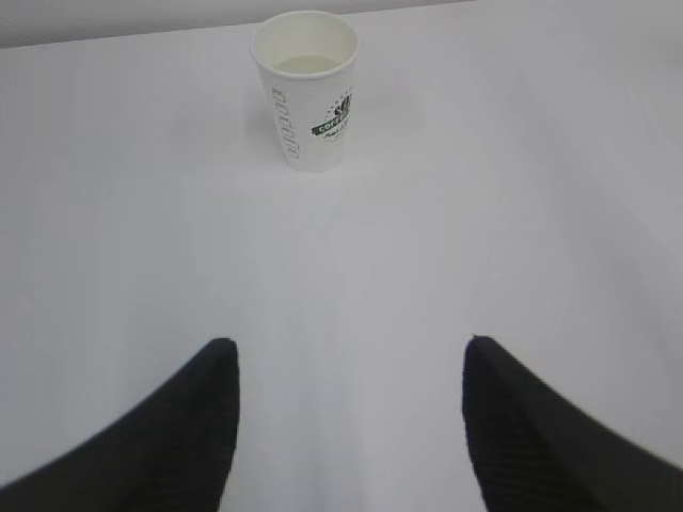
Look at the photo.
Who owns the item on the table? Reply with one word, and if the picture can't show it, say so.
Unknown

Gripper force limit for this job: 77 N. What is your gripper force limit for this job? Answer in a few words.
77 N

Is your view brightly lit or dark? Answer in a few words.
Fairly bright, even lighting.

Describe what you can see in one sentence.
A white paper cup with a printed green and black design stands on a plain, pale surface, with two dark gripper fingers in the foreground.

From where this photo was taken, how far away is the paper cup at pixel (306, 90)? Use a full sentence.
The camera sees the paper cup at pixel (306, 90) at a depth of 40.2 cm.

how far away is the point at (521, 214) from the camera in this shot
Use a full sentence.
The point at (521, 214) appears at a camera distance of 45.5 cm.

